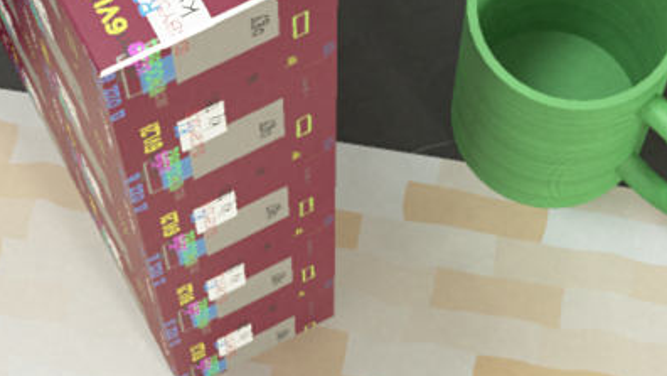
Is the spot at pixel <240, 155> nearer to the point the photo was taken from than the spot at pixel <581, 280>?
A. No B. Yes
B. Yes

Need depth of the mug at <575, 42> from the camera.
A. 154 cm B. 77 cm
B. 77 cm

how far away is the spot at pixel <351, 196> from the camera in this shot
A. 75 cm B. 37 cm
A. 75 cm

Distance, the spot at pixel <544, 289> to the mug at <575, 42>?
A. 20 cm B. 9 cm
B. 9 cm

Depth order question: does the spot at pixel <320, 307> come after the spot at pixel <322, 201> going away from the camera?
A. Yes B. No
A. Yes

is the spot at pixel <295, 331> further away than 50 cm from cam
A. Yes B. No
A. Yes

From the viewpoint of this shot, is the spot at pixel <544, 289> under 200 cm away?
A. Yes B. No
A. Yes

